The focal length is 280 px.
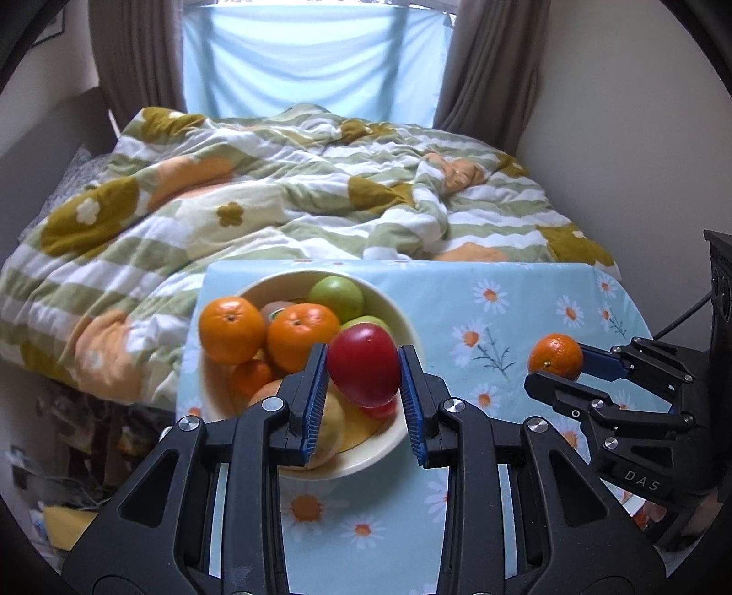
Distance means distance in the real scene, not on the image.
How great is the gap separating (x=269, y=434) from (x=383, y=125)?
3.980 ft

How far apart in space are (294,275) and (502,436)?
0.250 m

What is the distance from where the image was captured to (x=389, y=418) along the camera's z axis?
223mm

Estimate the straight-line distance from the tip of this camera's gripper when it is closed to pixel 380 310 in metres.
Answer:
0.150

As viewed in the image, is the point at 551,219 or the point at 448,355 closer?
the point at 448,355

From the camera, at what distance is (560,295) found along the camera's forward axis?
356mm

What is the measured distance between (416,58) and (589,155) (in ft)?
3.067

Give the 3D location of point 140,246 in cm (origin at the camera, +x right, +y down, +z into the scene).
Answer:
(-51.4, -7.6, 49.5)

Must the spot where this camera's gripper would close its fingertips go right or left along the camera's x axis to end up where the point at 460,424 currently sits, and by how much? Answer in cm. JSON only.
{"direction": "right", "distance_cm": 2.7}

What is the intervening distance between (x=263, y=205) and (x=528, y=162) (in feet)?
4.070

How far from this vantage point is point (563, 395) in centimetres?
11.4

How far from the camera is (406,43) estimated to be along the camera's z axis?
3.287 ft

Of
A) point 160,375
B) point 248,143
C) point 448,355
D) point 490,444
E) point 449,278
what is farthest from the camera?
point 248,143

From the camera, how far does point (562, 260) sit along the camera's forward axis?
1.927 ft

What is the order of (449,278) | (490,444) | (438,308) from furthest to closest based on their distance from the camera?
(449,278)
(438,308)
(490,444)

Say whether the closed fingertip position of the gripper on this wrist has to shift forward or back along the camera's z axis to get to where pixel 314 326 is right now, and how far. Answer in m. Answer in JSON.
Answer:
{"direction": "forward", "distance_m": 0.069}

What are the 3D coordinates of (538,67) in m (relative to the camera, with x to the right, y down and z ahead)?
(0.841, -1.030, 0.868)

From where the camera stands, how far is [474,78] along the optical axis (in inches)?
39.26

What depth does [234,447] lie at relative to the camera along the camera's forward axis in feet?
0.187

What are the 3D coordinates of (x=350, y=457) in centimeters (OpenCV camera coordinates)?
(-1.1, 14.0, 19.0)

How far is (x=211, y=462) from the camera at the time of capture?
61 mm

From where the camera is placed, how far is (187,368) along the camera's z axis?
23.4cm

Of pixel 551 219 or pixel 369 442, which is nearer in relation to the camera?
pixel 369 442

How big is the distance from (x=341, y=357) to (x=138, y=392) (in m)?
0.566

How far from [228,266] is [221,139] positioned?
54.8cm

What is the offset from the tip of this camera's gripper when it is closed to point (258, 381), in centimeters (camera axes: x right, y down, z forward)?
(-8.7, 4.9, 8.0)

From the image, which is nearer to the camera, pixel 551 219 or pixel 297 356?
pixel 297 356
